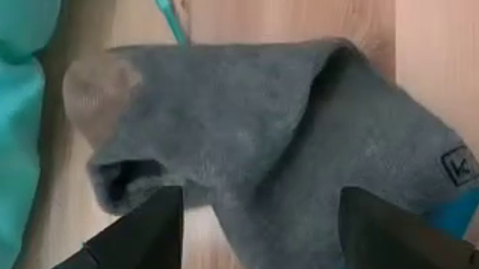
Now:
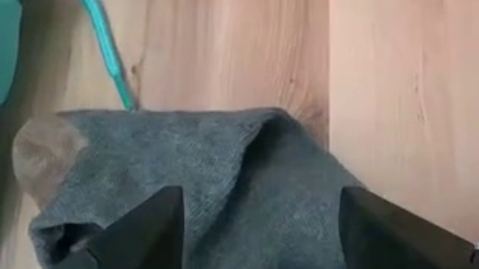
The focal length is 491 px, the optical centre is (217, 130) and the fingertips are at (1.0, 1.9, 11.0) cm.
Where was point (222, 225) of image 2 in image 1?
[287, 160]
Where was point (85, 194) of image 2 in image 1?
[142, 130]
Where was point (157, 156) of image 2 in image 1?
[216, 91]
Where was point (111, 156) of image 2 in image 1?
[166, 92]
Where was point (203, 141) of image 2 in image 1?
[264, 75]
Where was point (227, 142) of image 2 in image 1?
[290, 76]
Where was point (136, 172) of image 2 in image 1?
[194, 107]
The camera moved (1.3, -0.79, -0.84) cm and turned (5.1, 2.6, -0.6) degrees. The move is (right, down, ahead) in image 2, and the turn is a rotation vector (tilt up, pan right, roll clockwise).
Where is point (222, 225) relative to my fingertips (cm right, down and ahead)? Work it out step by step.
In image 1: (287, 160)
Lens distortion: small
Without the rotation = (287, 160) rotated by (-5.1, -2.6, 0.6) degrees = (264, 205)
Disparity in x = 264 - 222 = 42 px
Pixels from centre = 264 - 217 = 47 px
Depth = (focal length × move right - pixels from centre × move ahead) / disparity = (491 × 1.3 - 47 × (-0.84)) / 42 = (638.3 - (-39.48)) / 42 = 677.78 / 42 = 16.1 cm
Right of the camera = (x - centre x) × depth / focal length = (222 - 217) × 16.1 / 491 = 0.2 cm
Down from the camera = (y - centre y) × depth / focal length = (225 - 130) × 16.1 / 491 = 3.1 cm
Offset = (right, down, depth) - fingertips = (0.2, 3.1, 16.1) - (1.0, 1.9, 11.0) = (-0.8, 1.2, 5.1) cm
Between the fingers? no
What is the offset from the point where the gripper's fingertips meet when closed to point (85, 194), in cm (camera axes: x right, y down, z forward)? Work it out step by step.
In image 1: (142, 130)
Lens distortion: small
Without the rotation = (142, 130) rotated by (-5.1, -2.6, 0.6) degrees = (118, 173)
Disparity in x = 118 - 85 = 33 px
Pixels from centre = 118 - 217 = -99 px
Depth = (focal length × move right - pixels from centre × move ahead) / disparity = (491 × 1.3 - (-99) × (-0.84)) / 33 = (638.3 - 83.16) / 33 = 555.14 / 33 = 16.8 cm
Right of the camera = (x - centre x) × depth / focal length = (85 - 217) × 16.8 / 491 = -4.5 cm
Down from the camera = (y - centre y) × depth / focal length = (194 - 130) × 16.8 / 491 = 2.2 cm
Offset = (right, down, depth) - fingertips = (-4.5, 2.2, 16.8) - (1.0, 1.9, 11.0) = (-5.5, 0.3, 5.8) cm
Between the fingers? no
